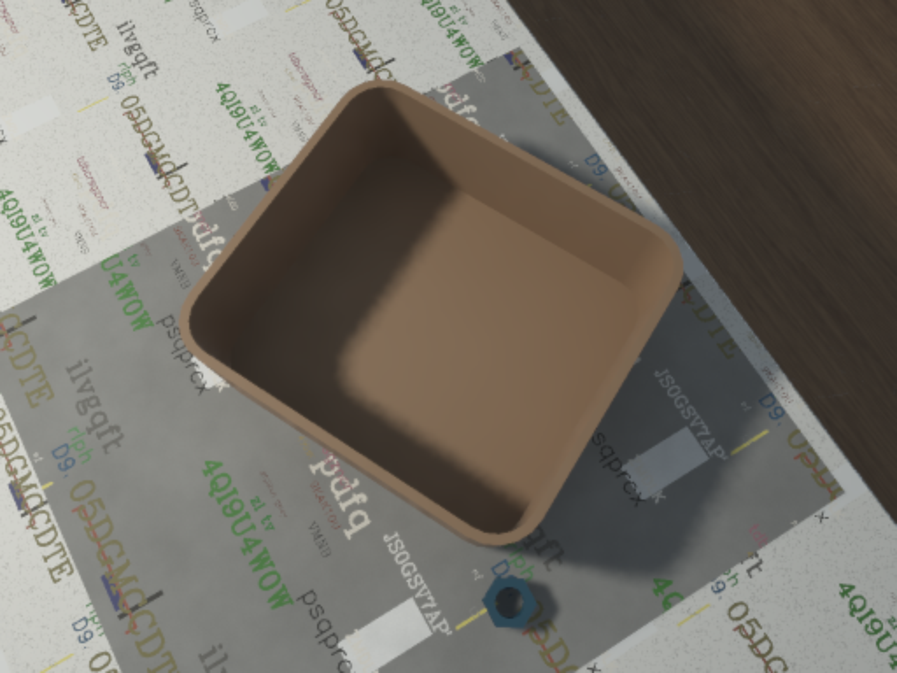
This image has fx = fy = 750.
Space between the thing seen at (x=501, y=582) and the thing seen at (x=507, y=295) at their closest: 0.016 meters
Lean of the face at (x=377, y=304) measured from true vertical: 90°
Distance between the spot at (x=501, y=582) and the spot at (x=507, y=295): 0.171 meters
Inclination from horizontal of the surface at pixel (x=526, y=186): 90°
